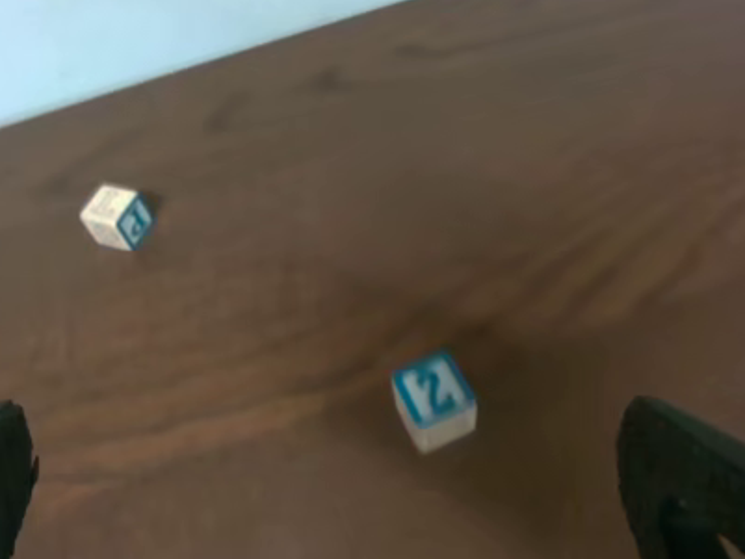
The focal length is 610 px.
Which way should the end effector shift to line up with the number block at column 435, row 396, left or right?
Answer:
Pretty sure it's right.
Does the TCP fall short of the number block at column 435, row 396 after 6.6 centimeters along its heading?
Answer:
Yes.
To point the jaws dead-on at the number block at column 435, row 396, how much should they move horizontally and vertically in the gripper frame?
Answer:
Shift 5.3 centimeters right and 11.2 centimeters down.
